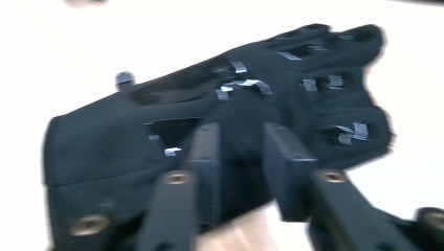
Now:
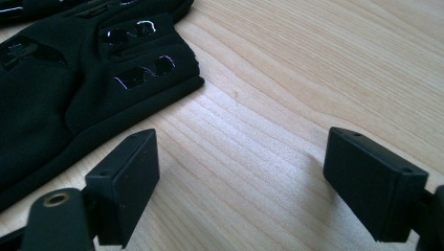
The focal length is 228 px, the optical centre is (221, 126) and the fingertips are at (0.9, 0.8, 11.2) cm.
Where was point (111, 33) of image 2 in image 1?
[311, 81]
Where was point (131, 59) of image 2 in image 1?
[333, 114]
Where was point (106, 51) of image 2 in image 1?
[307, 99]
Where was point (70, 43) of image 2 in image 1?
[275, 80]
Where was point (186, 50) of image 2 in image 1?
[382, 118]
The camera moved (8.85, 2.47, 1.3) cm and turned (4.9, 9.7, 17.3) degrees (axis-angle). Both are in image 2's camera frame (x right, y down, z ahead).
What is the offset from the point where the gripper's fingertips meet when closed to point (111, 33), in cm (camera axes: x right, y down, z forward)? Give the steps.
Same point in image 1: (311, 81)
Lens distortion: small
With the camera's turn undone = (311, 81) rotated by (-4.9, -9.7, -17.3) degrees = (255, 85)
Parallax in x = 255 - 111 = 144 px
Pixels from centre = 255 - 221 = 34 px
Depth = (focal length × move right - pixels from centre × move ahead) / parallax = (228 × 8.85 - 34 × 1.3) / 144 = (2017.8 - 44.2) / 144 = 1973.6 / 144 = 13.7 cm
Right of the camera = (x - centre x) × depth / focal length = (111 - 221) × 13.7 / 228 = -6.6 cm
Down from the camera = (y - centre y) × depth / focal length = (33 - 126) × 13.7 / 228 = -5.6 cm
From the fingertips = (right, down, depth) - fingertips = (-6.6, -5.6, 13.7) - (0.9, 0.8, 11.2) = (-7.5, -6.4, 2.5) cm
Between the fingers? no
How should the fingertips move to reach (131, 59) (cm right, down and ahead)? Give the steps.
Same point in image 1: (333, 114)
Lens distortion: small
With the camera's turn undone = (333, 114) rotated by (-4.9, -9.7, -17.3) degrees = (283, 108)
Parallax in x = 283 - 131 = 152 px
Pixels from centre = 283 - 221 = 62 px
Depth = (focal length × move right - pixels from centre × move ahead) / parallax = (228 × 8.85 - 62 × 1.3) / 152 = (2017.8 - 80.6) / 152 = 1937.2 / 152 = 12.7 cm
Right of the camera = (x - centre x) × depth / focal length = (131 - 221) × 12.7 / 228 = -5.0 cm
Down from the camera = (y - centre y) × depth / focal length = (59 - 126) × 12.7 / 228 = -3.7 cm
From the fingertips = (right, down, depth) - fingertips = (-5.0, -3.7, 12.7) - (0.9, 0.8, 11.2) = (-5.9, -4.5, 1.5) cm
Between the fingers? no
